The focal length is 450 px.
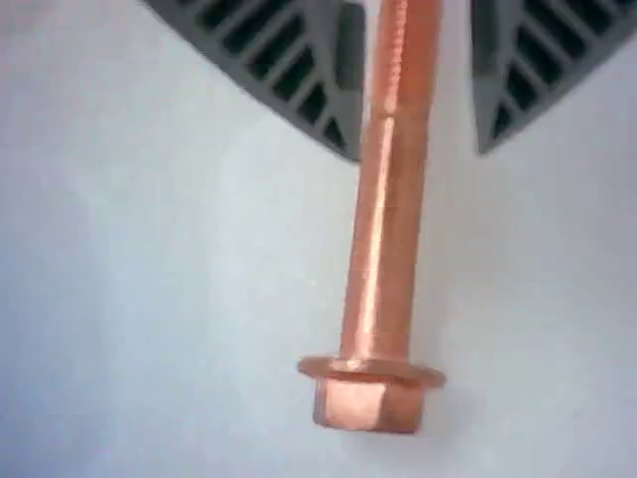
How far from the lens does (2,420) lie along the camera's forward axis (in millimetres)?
172

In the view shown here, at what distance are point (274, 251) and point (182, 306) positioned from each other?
0.038 meters

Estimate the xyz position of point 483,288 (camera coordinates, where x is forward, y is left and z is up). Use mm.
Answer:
(142, -52, -15)

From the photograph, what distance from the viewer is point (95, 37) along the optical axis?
12.8 centimetres

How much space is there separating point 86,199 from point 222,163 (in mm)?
46

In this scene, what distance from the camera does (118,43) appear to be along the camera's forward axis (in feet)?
0.419

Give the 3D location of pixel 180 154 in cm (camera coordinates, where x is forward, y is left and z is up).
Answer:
(13.5, 4.1, 2.5)

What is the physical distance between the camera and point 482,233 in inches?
5.31

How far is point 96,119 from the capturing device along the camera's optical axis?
0.439 ft

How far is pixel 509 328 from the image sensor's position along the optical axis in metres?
0.145

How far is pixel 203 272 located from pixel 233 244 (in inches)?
0.56

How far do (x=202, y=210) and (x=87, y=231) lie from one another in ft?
0.130

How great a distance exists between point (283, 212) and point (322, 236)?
14 mm

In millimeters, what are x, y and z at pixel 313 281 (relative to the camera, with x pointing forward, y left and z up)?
(143, 2, -13)

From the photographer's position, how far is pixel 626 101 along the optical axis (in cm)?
12.0

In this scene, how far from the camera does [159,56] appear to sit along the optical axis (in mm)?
128

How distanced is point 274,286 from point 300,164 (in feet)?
0.131

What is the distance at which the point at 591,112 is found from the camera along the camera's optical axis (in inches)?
4.79
